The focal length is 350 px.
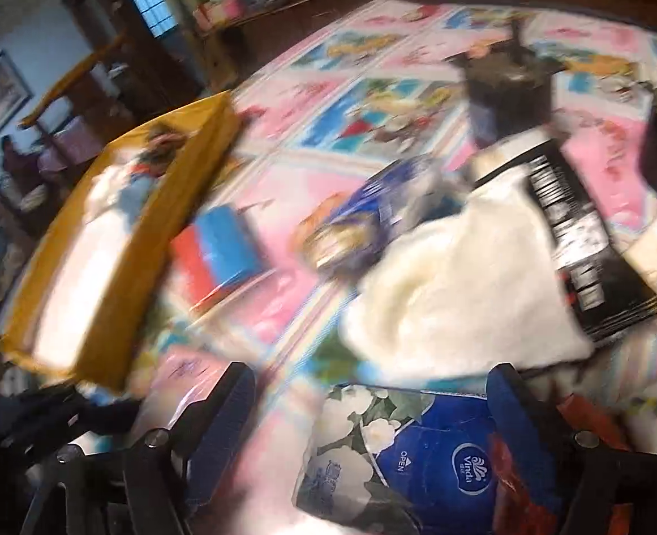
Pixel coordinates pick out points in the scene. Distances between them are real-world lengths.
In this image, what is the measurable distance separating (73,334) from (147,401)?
184mm

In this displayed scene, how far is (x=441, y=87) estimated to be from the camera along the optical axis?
0.893 feet

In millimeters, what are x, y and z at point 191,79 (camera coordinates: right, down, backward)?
(-1596, -2085, -3290)

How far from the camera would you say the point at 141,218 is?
23.6 centimetres

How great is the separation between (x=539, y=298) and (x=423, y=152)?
0.493ft

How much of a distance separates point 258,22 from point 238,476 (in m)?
1.806

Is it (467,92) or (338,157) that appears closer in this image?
(467,92)

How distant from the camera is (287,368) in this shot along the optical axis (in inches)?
6.64

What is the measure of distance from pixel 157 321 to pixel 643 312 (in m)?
0.281

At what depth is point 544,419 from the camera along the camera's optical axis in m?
0.070

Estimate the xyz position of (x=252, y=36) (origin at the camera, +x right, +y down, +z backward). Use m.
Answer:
(-0.429, -1.180, -1.479)

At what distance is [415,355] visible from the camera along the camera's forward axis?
134 mm

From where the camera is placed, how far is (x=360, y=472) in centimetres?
10.6

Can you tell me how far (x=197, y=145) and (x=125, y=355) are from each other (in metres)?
0.191

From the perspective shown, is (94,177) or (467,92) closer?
(467,92)

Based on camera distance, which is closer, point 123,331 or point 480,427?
point 480,427

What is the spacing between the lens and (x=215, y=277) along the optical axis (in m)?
0.201

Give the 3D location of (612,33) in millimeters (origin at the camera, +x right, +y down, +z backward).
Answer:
(356, -314, -258)

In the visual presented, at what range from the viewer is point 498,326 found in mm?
112

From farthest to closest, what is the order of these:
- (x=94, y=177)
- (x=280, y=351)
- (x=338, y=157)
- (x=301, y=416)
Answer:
(x=94, y=177) → (x=338, y=157) → (x=280, y=351) → (x=301, y=416)

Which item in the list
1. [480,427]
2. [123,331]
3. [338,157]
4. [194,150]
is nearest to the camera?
[480,427]

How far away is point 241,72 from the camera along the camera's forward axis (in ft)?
6.417

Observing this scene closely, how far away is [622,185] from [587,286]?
11.1cm
